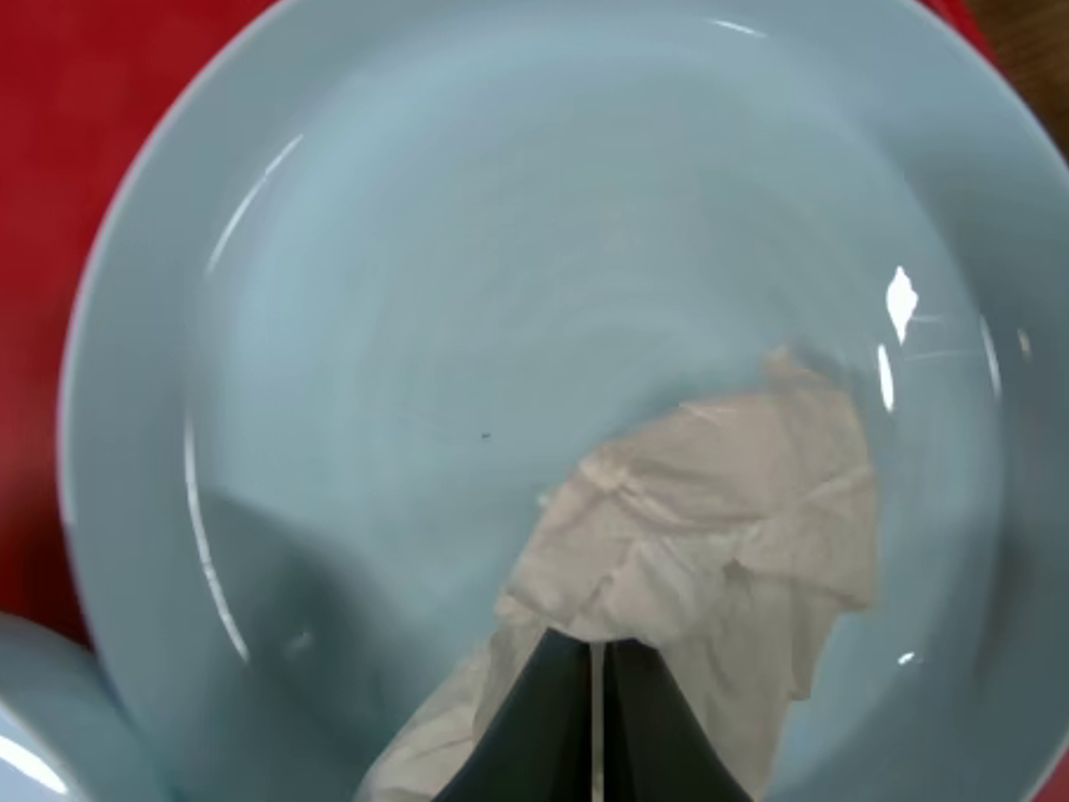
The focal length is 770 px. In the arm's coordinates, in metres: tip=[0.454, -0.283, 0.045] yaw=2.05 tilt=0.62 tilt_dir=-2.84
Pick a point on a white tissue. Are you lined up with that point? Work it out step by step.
White tissue: pixel (701, 546)
Spot straight below the gripper: (571, 606)
Gap right in the image ≈ 0.023 m
Gap up in the image ≈ 0.010 m
Image right, in the arm's axes = (cos(yaw), sin(yaw)) = (cos(2.05), sin(2.05)) = (-0.461, 0.887)
Image up, in the arm's axes = (-sin(yaw), cos(yaw)) = (-0.887, -0.461)
Move = gap right * image right + gap up * image up = 0.023 * (-0.461, 0.887) + 0.010 * (-0.887, -0.461) = (-0.019, 0.016) m
Goal = tip + move = (0.454, -0.283) + (-0.019, 0.016) = (0.435, -0.267) m
Distance to move = sqrt((-0.019)^2 + 0.016^2) = 0.025 m
Lined up (within 0.02 m)? 0.025 >= 0.02, so no
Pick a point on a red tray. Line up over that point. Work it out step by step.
Red tray: pixel (31, 52)
Spot straight below the gripper: (571, 606)
Gap right in the image ≈ -0.101 m
Gap up in the image ≈ 0.099 m
Image right, in the arm's axes = (cos(yaw), sin(yaw)) = (cos(2.05), sin(2.05)) = (-0.461, 0.887)
Image up, in the arm's axes = (-sin(yaw), cos(yaw)) = (-0.887, -0.461)
Move = gap right * image right + gap up * image up = -0.101 * (-0.461, 0.887) + 0.099 * (-0.887, -0.461) = (-0.041, -0.135) m
Goal = tip + move = (0.454, -0.283) + (-0.041, -0.135) = (0.413, -0.418) m
Distance to move = sqrt((-0.041)^2 + (-0.135)^2) = 0.141 m
Lined up before moving (within 0.02 m)? 0.141 >= 0.02, so no
